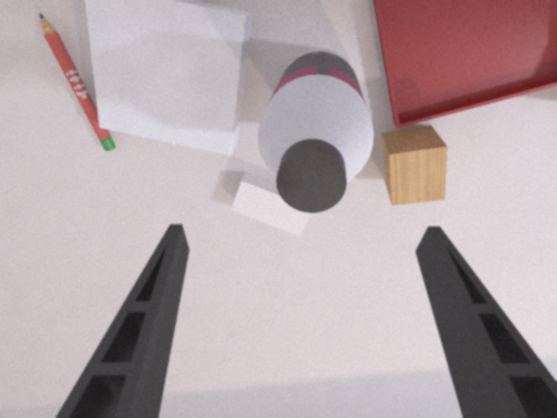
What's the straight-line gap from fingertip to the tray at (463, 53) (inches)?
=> 8.7 inches
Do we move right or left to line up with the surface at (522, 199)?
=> right
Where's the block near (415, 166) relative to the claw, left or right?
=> right
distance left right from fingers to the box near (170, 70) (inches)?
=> left 3.5 inches
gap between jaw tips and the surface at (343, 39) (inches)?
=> 7.9 inches
